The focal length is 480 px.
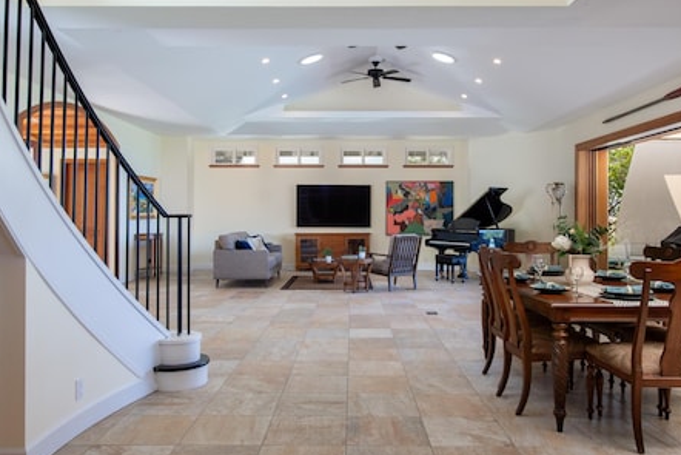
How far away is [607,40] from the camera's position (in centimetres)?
498

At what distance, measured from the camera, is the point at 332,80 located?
8472 mm

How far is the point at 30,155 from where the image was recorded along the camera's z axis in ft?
7.51

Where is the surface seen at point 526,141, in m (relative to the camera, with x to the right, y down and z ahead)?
(3.93, -1.84, 9.97)

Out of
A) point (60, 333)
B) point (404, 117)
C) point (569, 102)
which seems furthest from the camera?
point (404, 117)

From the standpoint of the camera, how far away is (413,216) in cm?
1063

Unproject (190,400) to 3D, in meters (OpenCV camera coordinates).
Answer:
(-1.03, 1.18, 3.31)

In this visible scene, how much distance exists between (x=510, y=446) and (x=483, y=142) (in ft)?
27.9

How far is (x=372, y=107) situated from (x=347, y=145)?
4.24 feet

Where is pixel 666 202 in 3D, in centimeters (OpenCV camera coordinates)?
(741, -57, 1074)

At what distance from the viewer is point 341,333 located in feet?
16.9

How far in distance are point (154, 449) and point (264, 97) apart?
6181 mm

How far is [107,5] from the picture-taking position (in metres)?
3.78

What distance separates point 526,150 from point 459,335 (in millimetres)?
6228

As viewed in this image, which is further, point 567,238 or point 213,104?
point 213,104

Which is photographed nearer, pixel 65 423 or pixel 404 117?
pixel 65 423

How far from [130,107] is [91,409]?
18.7 feet

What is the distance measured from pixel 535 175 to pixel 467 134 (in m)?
1.63

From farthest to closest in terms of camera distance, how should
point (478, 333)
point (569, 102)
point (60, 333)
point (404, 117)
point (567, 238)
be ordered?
point (404, 117)
point (569, 102)
point (478, 333)
point (567, 238)
point (60, 333)

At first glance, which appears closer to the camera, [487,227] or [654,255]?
[654,255]

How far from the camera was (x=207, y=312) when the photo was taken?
6.19 m

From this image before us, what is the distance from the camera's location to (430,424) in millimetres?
2931

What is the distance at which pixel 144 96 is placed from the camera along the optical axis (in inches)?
267
